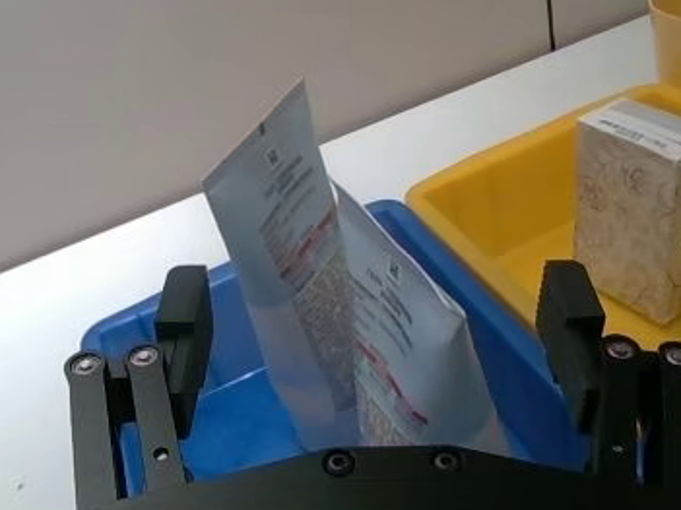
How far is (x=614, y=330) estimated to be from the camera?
0.385 meters

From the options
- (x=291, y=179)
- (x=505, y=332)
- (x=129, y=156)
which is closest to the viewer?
(x=291, y=179)

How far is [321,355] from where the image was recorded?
0.977 ft

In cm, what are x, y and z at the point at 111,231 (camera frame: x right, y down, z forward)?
(-16.6, -1.7, 55.7)

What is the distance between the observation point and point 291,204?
0.895 ft

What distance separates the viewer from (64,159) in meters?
0.523

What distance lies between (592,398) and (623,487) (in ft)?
0.113

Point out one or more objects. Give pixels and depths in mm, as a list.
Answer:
- pale-blue squeeze tube (332, 291): 297 mm

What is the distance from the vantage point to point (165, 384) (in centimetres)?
15.2

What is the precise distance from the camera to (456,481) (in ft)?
0.393

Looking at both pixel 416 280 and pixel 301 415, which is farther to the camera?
pixel 301 415

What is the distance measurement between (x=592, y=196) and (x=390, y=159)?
0.211 metres

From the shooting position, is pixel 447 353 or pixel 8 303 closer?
pixel 447 353

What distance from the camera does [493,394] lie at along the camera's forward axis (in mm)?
328

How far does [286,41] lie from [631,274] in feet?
0.983

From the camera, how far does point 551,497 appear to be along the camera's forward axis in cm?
11.7

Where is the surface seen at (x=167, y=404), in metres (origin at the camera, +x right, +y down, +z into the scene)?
(-0.033, 0.028, 0.148)

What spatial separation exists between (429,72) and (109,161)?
264mm
